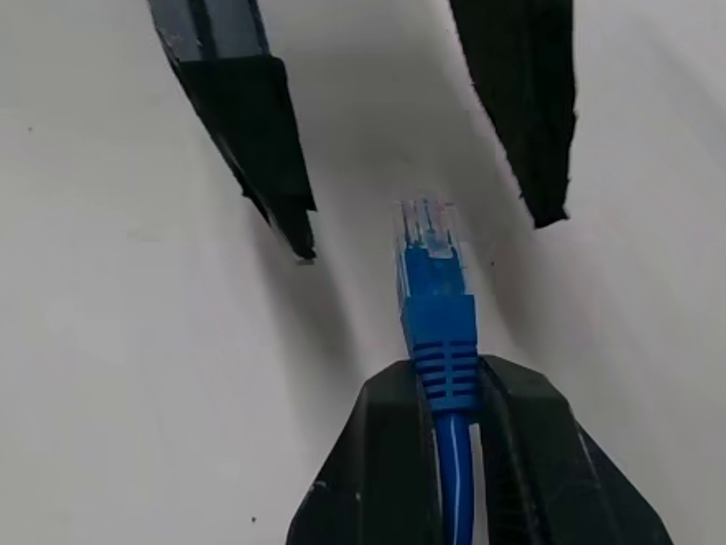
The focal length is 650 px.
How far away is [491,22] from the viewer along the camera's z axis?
131 mm

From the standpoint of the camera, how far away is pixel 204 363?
0.469ft

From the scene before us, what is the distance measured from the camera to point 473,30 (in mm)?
144

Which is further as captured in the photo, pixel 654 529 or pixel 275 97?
pixel 275 97

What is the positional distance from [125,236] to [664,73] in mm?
178

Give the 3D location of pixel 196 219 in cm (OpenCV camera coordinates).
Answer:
(-4.2, -1.3, 16.6)

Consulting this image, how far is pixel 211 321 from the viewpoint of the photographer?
0.490 ft

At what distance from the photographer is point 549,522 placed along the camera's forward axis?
0.061m

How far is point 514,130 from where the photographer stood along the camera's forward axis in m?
0.130

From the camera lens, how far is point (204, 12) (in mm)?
103

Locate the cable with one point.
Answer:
(437, 331)

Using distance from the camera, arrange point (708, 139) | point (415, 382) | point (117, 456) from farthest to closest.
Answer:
point (708, 139) > point (117, 456) > point (415, 382)

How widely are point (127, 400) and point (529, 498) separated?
0.098 m

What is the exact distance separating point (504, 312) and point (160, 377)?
81 mm

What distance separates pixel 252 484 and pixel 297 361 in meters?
0.029

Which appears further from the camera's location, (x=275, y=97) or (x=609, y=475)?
(x=275, y=97)

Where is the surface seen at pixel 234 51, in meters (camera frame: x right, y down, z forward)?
(-0.019, -0.033, 0.102)

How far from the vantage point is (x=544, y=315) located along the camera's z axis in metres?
0.157
